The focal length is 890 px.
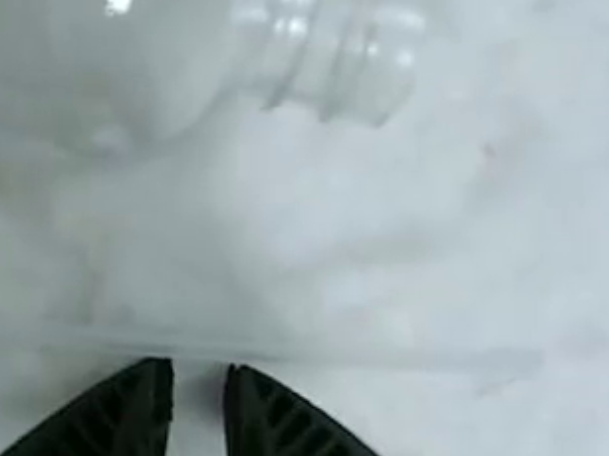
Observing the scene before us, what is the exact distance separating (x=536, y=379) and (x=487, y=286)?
0.019 m

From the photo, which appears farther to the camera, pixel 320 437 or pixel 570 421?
pixel 570 421

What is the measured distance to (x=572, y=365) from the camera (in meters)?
0.154

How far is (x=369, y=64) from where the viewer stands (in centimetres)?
13.6

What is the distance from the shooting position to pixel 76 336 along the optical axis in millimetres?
135

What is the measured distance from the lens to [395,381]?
0.490 ft

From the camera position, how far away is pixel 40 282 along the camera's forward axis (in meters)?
0.133

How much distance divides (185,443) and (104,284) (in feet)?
0.098

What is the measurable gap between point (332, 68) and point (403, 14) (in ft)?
0.043

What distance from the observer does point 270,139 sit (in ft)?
0.450

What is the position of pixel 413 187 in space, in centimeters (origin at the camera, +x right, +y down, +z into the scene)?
(1.7, -0.6, 14.3)

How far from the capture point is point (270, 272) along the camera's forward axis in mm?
142

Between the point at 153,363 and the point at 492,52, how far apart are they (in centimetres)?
6.9

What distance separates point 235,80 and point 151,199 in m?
0.022

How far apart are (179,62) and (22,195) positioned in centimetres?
3.0

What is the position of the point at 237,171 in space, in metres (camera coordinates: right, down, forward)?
(-0.010, -0.009, 0.137)

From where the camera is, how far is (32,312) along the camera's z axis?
0.133 m

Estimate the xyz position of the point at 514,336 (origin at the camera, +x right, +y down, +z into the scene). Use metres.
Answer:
(0.035, 0.018, 0.151)

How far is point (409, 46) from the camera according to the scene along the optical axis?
137 millimetres
